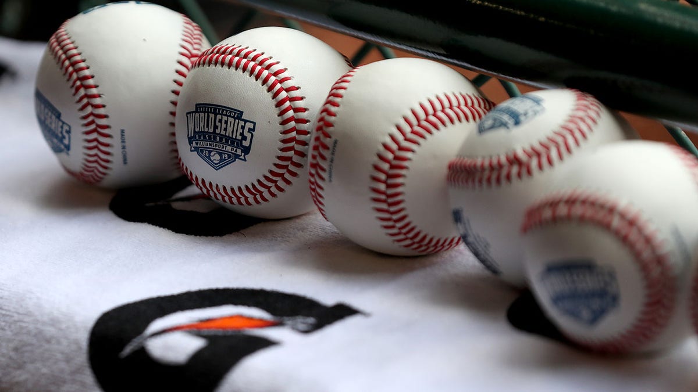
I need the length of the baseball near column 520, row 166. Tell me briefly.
close to 2.8 inches
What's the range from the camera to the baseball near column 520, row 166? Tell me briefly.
Roughly 16.8 inches from the viewpoint.
